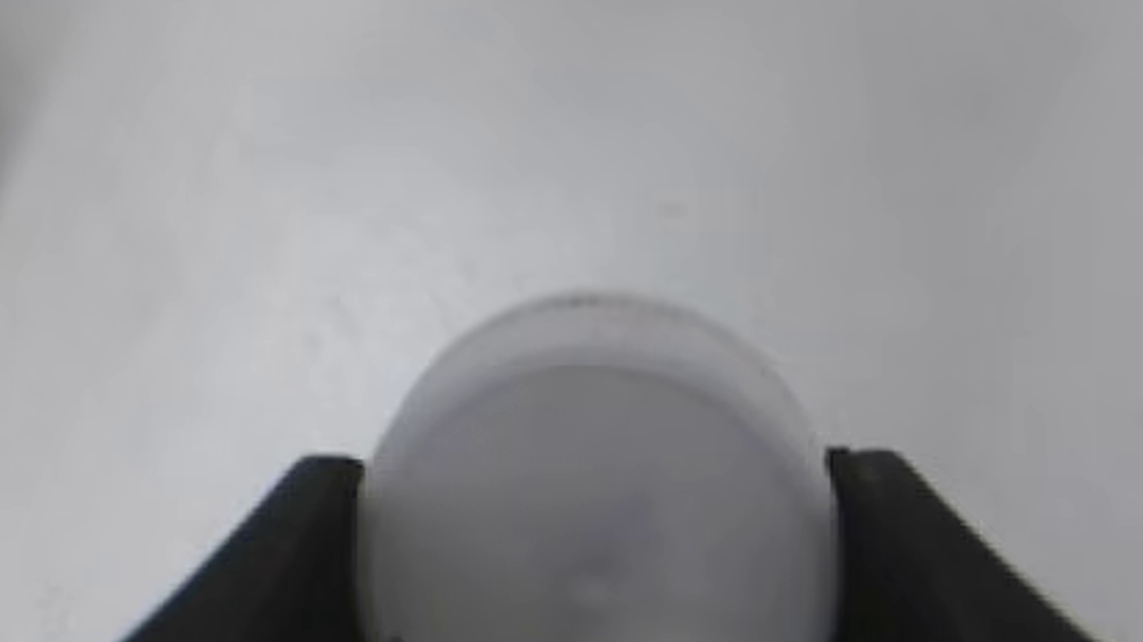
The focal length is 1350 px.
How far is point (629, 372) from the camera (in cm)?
10.5
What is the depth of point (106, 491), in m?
0.280
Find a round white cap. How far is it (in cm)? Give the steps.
Location: (599, 543)
Edge pixels: (358, 549), (837, 549)
Size in pixels = 837 - 358 = 479 px
Real size: about 3.8 cm
Distance = focal length * real size / size in pixels = 1350 * 3.8 / 479 = 10.7 cm
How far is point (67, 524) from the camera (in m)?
0.281
